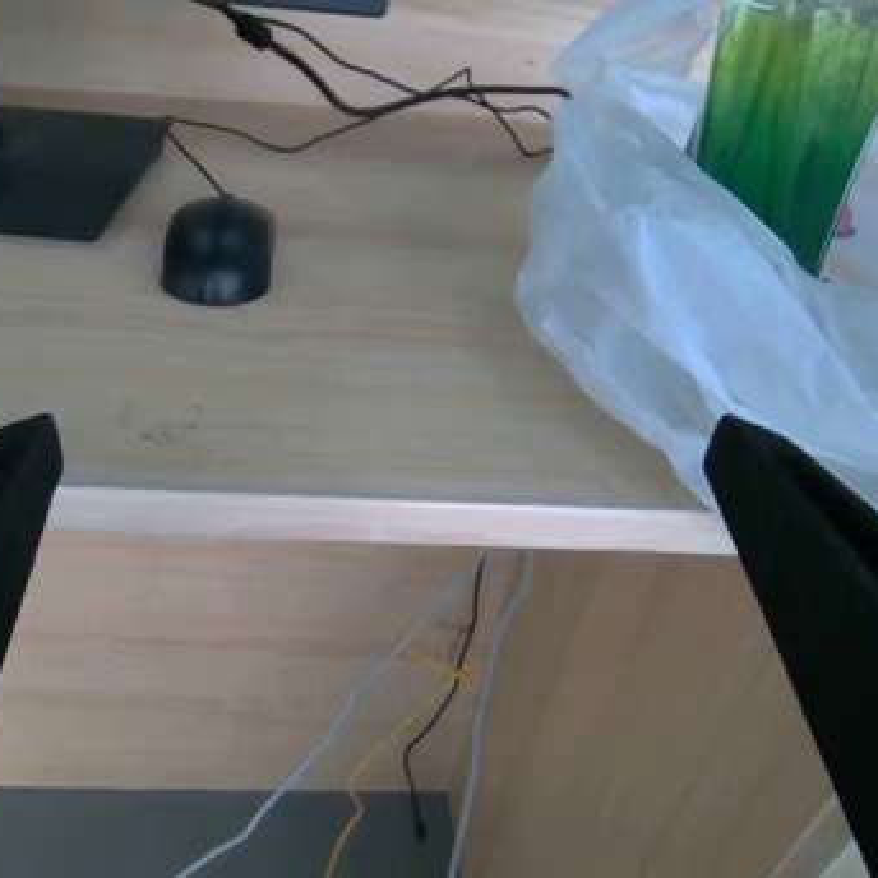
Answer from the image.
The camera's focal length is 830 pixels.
The width of the black mouse at pixel (218, 238) is 2.0 inches.
